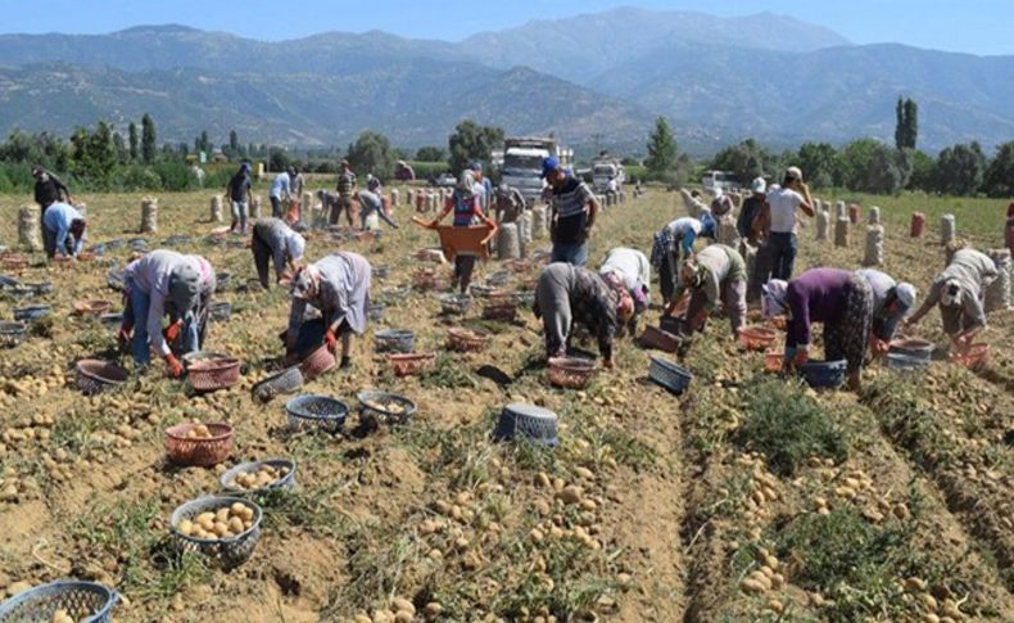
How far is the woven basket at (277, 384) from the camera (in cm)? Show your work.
Endpoints: (251, 394), (303, 375)
True size ~ 41.9 cm
Size in the image = sqrt((303 - 251)**2 + (394 - 375)**2) = 55 px
Focal length ~ 940 px
Distance from the camera = focal length * true size / size in the image = 940 * 41.9 / 55 = 716.1 cm
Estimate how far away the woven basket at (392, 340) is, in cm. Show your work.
Endpoints: (374, 340), (415, 340)
True size ~ 39.2 cm
Size in the image = 415 - 374 = 41 px
Distance from the camera = focal length * true size / size in the image = 940 * 39.2 / 41 = 898.7 cm
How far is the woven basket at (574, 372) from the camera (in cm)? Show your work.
Endpoints: (545, 369), (595, 374)
True size ~ 40.3 cm
Size in the image = sqrt((595 - 545)**2 + (374 - 369)**2) = 50 px
Distance from the camera = focal length * true size / size in the image = 940 * 40.3 / 50 = 757.6 cm
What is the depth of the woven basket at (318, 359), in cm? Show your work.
Endpoints: (301, 370), (335, 353)
True size ~ 29.9 cm
Size in the image = sqrt((335 - 301)**2 + (370 - 353)**2) = 38 px
Distance from the camera = focal length * true size / size in the image = 940 * 29.9 / 38 = 739.6 cm
